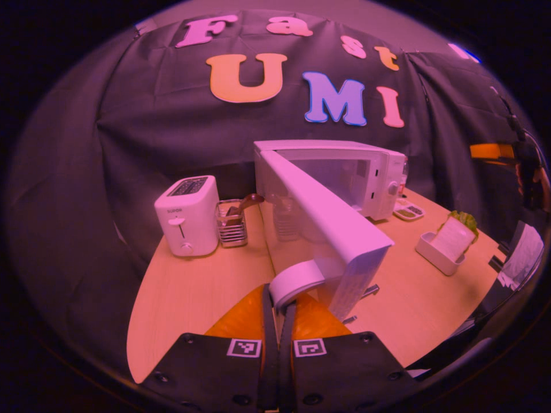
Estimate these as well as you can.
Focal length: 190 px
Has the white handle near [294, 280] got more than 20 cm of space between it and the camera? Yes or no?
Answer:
No.
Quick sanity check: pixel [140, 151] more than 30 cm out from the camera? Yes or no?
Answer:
Yes.
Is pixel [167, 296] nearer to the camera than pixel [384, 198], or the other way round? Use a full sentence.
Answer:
Between pixel [384, 198] and pixel [167, 296], the one more in the foreground is pixel [167, 296].
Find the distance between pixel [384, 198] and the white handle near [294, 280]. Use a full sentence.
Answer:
In the real scene, pixel [384, 198] and the white handle near [294, 280] are separated by 54.7 cm, point to point.
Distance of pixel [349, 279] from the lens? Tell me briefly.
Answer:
Measured from the camera, pixel [349, 279] is 9.6 cm away.
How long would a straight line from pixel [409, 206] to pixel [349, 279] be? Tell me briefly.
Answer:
Between pixel [409, 206] and pixel [349, 279], the distance is 77.6 cm.
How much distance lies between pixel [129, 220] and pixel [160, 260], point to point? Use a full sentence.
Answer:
The segment joining pixel [129, 220] and pixel [160, 260] has a length of 47.7 cm.
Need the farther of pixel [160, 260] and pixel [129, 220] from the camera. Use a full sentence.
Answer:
Of pixel [160, 260] and pixel [129, 220], the more distant from the viewpoint is pixel [129, 220].
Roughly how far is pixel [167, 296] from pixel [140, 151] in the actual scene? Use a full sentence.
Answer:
The segment joining pixel [167, 296] and pixel [140, 151] has a length of 61.9 cm.
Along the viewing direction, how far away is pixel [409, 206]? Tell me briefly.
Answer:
The distance between the lens and pixel [409, 206] is 65.2 cm.
